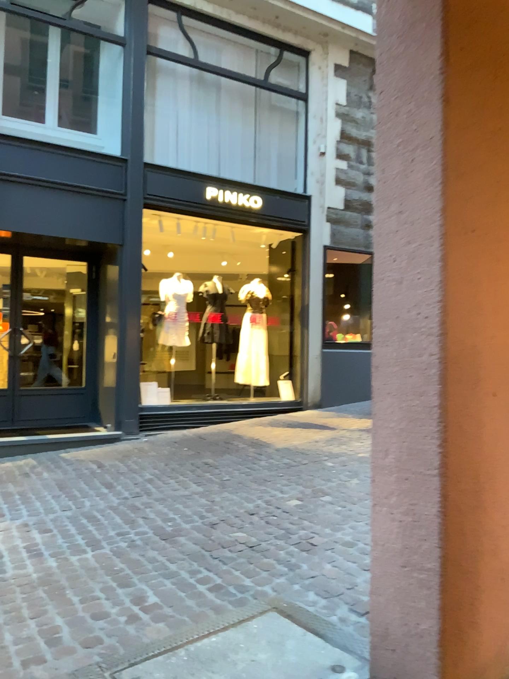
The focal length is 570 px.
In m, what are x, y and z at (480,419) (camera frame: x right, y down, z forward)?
(0.70, 0.27, 1.74)

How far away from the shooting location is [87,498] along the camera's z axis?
4258 mm

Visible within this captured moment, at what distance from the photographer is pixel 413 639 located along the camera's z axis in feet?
5.81

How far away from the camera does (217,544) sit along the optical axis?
321cm

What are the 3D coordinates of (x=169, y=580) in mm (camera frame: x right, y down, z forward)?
(-407, 1209, 2762)

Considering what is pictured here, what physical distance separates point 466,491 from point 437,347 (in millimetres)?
454

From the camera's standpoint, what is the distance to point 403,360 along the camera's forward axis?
183 centimetres

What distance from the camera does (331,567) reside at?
2.81 metres

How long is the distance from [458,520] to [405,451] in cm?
26

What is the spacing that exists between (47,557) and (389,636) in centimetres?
208

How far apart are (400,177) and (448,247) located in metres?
0.29

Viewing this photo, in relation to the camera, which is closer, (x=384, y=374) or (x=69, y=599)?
(x=384, y=374)

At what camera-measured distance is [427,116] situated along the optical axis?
5.88ft

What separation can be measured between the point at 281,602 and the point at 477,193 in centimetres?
186

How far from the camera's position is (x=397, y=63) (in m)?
1.89

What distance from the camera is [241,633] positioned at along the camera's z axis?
2260 mm

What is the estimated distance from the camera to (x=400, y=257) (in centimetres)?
186

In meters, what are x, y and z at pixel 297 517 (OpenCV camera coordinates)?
(0.27, 1.17, 3.58)

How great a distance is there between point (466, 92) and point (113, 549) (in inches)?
112
